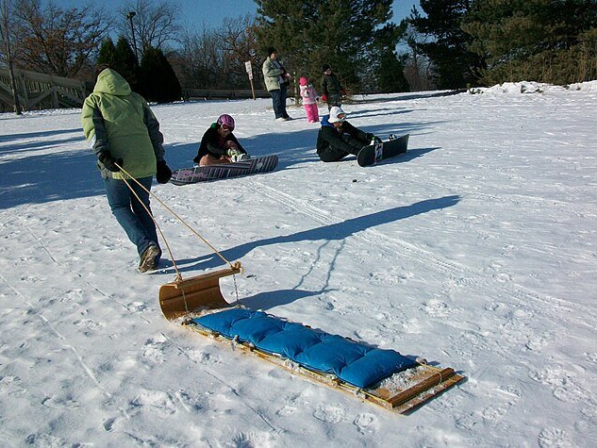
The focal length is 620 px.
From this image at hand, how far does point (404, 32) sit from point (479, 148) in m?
14.4

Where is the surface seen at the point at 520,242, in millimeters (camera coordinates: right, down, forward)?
(1909, 162, 5355)

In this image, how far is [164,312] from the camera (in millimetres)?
4225

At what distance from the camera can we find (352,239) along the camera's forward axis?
19.4ft

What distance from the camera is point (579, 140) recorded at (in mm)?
9701

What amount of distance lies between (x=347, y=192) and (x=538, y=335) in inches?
173

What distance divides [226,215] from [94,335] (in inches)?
129

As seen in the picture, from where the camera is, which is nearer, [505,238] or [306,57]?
[505,238]

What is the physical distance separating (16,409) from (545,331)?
2.96 m

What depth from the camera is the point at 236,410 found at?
9.95 ft

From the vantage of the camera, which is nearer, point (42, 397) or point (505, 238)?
point (42, 397)

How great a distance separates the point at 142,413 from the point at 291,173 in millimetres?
6665

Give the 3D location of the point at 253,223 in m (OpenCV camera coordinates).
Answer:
(-0.49, -0.01, 6.78)

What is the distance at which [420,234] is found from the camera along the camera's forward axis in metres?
5.88

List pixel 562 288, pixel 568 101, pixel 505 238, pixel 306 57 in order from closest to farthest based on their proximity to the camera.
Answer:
pixel 562 288 < pixel 505 238 < pixel 568 101 < pixel 306 57

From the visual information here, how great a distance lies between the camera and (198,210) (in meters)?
7.52

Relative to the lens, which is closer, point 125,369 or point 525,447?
point 525,447

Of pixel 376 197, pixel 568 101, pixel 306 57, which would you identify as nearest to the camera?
pixel 376 197

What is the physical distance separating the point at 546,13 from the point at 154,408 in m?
22.0

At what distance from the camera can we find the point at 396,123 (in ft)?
46.2

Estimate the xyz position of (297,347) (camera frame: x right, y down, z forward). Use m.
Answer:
(-0.01, 0.69, 3.46)

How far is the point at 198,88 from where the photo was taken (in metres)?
42.5

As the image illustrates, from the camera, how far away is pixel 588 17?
21.7m
